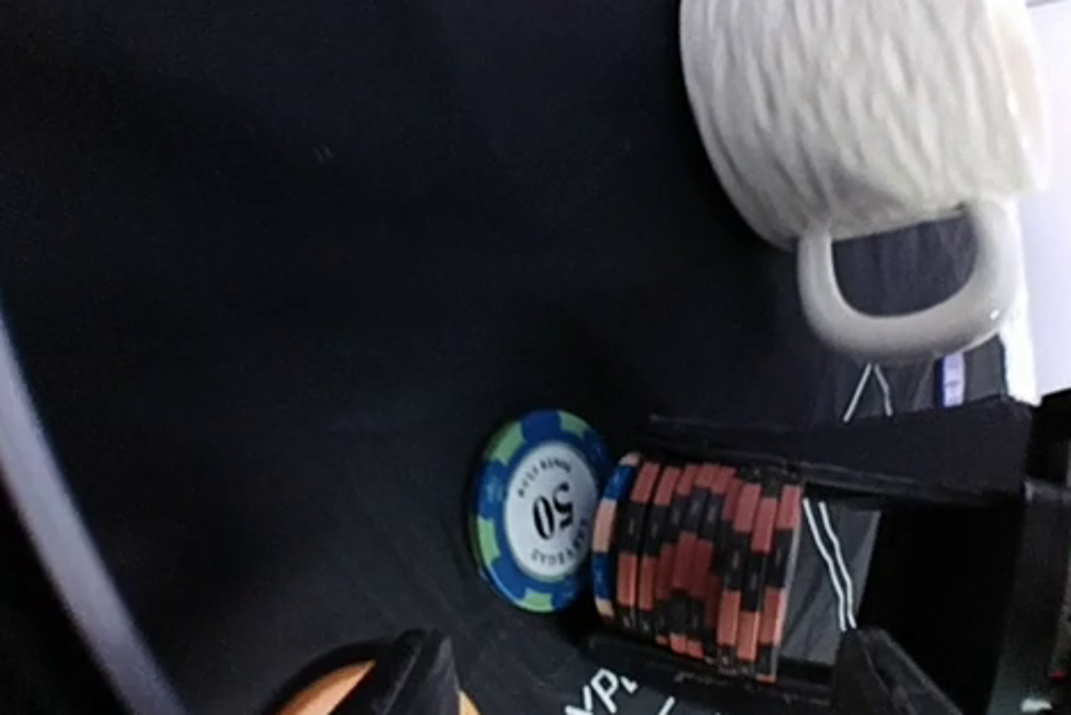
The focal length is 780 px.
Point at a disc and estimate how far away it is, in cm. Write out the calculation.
Position in the image: (544, 471)
Opposite edges: (514, 602), (558, 412)
Size in pixels = sqrt((558 - 514)**2 + (602 - 412)**2) = 195 px
Physical size ~ 3.8 cm
Distance = focal length * physical size / size in pixels = 780 * 3.8 / 195 = 15.2 cm
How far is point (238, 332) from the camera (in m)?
0.101
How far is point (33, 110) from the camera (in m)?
0.078
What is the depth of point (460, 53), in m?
0.141
